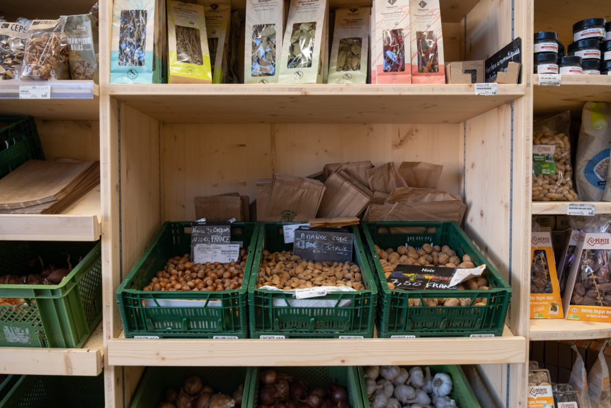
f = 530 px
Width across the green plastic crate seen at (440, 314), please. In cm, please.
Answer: Close to 35.0 cm.
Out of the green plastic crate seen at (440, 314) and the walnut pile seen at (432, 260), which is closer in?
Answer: The green plastic crate is closest.
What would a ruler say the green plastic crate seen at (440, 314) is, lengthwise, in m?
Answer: It measures roughly 0.522 m.
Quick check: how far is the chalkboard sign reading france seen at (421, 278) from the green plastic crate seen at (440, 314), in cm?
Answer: Close to 13.1 cm.
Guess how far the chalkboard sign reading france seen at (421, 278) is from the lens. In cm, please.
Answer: 163.3 cm or so.
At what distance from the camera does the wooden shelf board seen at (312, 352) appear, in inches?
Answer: About 61.4 in.
